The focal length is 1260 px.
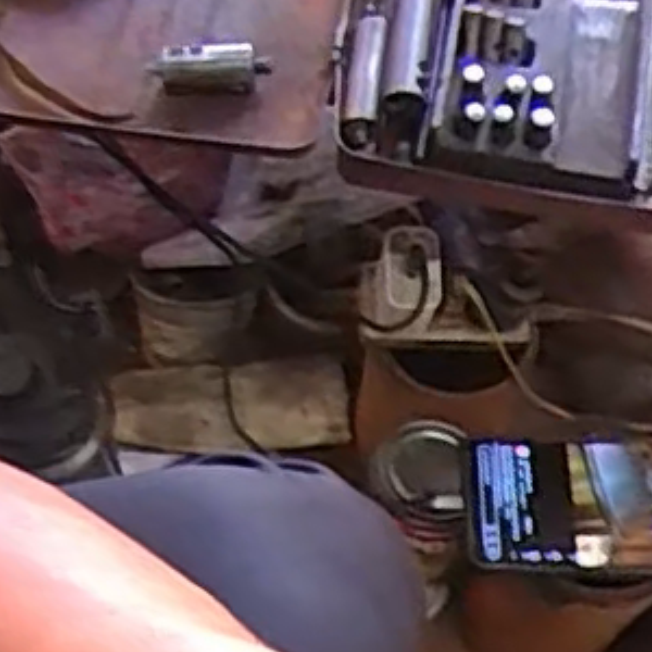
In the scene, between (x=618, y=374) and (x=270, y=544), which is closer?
(x=270, y=544)

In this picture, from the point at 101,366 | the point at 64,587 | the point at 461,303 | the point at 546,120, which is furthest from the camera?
the point at 461,303

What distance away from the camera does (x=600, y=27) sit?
604 mm

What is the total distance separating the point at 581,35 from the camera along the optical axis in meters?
0.60

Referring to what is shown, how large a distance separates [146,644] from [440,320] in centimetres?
45.5

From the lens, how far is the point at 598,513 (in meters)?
0.68

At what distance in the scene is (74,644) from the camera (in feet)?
1.07

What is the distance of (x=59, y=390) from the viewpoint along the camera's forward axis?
0.65 metres

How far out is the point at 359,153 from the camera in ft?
1.94

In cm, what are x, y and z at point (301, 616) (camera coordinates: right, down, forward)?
(-0.8, 9.1, 40.1)

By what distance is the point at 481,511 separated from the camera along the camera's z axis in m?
0.67

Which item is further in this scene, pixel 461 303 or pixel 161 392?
pixel 161 392

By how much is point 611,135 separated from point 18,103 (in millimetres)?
280

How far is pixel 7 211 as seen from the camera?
3.241ft

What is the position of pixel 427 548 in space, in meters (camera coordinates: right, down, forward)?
(0.060, 0.134, 0.771)

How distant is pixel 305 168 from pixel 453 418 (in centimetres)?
21.0

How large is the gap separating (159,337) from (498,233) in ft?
0.82

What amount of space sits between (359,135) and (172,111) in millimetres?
95

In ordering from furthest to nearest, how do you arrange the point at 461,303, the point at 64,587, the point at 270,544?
the point at 461,303
the point at 270,544
the point at 64,587

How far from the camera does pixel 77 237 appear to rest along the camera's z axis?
2.874 feet

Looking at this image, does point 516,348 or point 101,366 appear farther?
point 516,348

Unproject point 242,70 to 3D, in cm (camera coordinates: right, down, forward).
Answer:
(-4.0, -12.3, 60.5)

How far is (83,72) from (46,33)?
3.8cm
